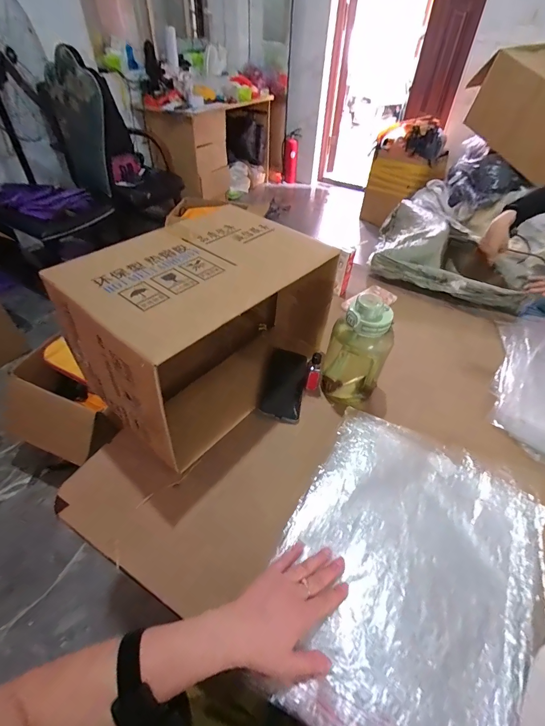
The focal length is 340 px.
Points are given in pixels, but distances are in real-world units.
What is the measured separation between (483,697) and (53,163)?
2.89 meters

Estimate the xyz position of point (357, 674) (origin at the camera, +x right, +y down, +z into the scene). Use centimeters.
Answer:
(9.9, 36.1, 39.2)

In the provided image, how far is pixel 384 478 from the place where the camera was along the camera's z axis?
55.3 cm

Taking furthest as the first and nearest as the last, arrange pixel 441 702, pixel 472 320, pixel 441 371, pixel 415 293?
1. pixel 415 293
2. pixel 472 320
3. pixel 441 371
4. pixel 441 702

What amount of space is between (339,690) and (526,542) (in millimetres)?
336

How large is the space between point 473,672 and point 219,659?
0.30 meters

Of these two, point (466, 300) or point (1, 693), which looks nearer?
point (1, 693)

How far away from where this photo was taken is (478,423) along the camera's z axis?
65.8cm

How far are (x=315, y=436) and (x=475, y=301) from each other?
67.3 centimetres

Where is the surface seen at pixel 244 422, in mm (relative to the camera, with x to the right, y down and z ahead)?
(-52, 109, 624)

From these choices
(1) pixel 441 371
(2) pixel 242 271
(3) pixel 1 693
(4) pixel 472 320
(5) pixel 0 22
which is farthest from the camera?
(5) pixel 0 22

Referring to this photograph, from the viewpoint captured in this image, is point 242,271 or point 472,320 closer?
point 242,271

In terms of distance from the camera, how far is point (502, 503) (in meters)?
0.53

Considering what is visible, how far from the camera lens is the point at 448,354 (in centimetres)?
78.7

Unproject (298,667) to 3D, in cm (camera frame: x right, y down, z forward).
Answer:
(2.8, 33.8, 37.5)

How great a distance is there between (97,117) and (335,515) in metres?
2.15

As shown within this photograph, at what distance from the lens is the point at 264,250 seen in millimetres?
593

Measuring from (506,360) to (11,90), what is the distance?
232.8 centimetres

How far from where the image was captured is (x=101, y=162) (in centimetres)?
183.8

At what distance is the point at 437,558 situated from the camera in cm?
48.8

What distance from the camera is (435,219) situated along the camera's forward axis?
1216 mm

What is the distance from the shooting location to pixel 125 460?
537 mm

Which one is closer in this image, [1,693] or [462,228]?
[1,693]
